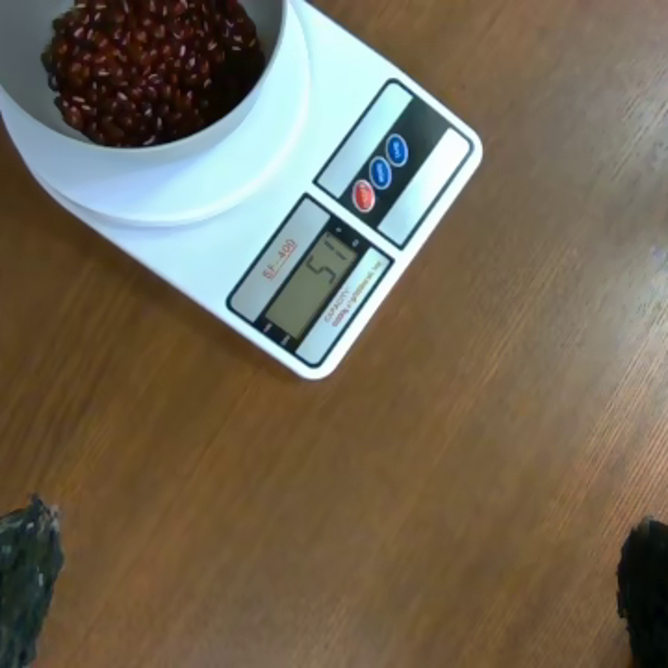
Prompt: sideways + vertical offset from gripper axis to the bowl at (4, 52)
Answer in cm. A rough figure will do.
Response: left by 14; up by 7

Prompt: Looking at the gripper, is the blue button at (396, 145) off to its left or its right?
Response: right

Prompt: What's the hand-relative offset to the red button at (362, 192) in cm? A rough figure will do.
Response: right by 1; up by 0; forward by 23

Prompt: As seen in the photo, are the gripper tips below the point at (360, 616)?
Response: No.

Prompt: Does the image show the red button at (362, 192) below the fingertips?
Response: No.

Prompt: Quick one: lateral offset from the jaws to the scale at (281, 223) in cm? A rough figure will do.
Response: left by 3

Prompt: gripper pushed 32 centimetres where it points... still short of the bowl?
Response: No.

